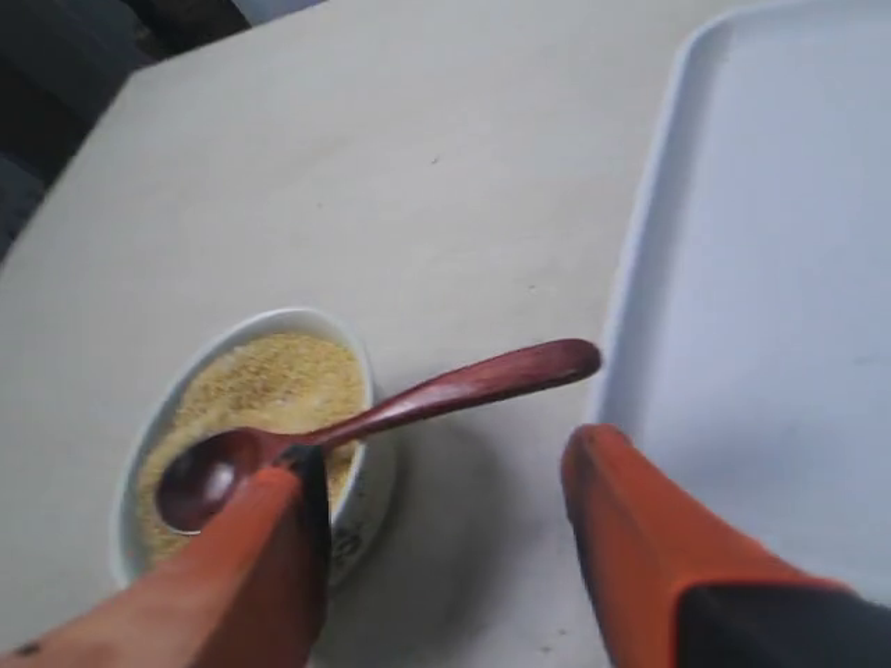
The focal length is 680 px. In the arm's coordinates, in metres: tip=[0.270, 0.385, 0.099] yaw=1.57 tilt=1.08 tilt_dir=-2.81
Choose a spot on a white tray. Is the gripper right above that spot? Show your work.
White tray: pixel (746, 379)
Where the gripper would land: (649, 629)
Gap right in the image ≈ 0.045 m
Gap up in the image ≈ 0.072 m
Image right, in the arm's axes = (cos(yaw), sin(yaw)) = (cos(1.57), sin(1.57)) = (0.001, 1.000)
Image up, in the arm's axes = (-sin(yaw), cos(yaw)) = (-1.000, 0.001)
Move = gap right · image right + gap up · image up = 0.045 · (0.001, 1.000) + 0.072 · (-1.000, 0.001) = (-0.072, 0.045) m
Target = tip + move = (0.270, 0.385) + (-0.072, 0.045) = (0.198, 0.430) m
Distance to move = √((-0.072)² + 0.045²) = 0.085 m
Lined up (within 0.02 m)? 0.085 ≥ 0.02, so no
